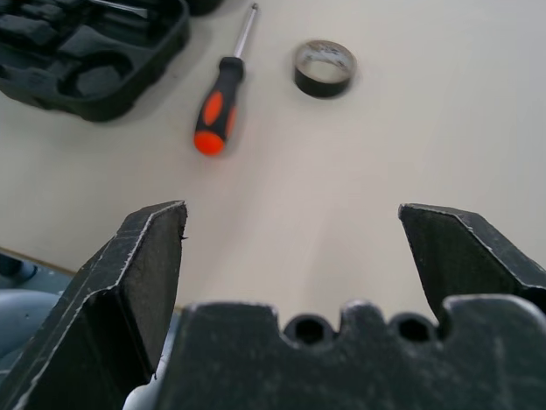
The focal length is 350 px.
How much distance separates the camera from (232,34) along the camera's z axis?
317mm

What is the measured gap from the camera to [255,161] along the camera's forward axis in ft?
0.832

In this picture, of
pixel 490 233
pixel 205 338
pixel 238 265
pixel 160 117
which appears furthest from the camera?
pixel 160 117

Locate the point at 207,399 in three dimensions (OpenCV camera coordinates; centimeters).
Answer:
(-0.7, 2.2, 4.0)

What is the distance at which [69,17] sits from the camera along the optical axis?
30.2 centimetres

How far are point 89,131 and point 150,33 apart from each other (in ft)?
0.344

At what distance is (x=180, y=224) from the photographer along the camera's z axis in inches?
3.79

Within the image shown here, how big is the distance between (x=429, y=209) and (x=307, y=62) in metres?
0.231

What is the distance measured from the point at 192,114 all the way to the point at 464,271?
0.240 metres

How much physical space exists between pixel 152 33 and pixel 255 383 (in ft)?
1.070

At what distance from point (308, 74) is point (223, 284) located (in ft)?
0.565

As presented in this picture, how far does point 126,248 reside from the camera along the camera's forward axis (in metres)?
0.066

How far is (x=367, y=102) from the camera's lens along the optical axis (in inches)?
11.00

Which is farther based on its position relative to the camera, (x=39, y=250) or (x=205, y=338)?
(x=39, y=250)

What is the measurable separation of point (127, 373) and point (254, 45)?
0.302 metres

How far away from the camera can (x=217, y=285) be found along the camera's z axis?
21.1 centimetres

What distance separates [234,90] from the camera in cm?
26.8

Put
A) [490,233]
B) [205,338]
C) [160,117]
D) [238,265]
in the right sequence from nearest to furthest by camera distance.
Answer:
1. [205,338]
2. [490,233]
3. [238,265]
4. [160,117]

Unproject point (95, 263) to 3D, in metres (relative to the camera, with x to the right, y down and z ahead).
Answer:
(-0.032, 0.011, 0.064)

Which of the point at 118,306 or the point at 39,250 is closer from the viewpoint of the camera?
the point at 118,306

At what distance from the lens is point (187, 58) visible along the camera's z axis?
30.1 centimetres

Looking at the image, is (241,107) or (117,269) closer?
(117,269)

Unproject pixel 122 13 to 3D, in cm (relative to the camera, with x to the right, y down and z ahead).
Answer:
(-13.3, -17.0, 30.6)
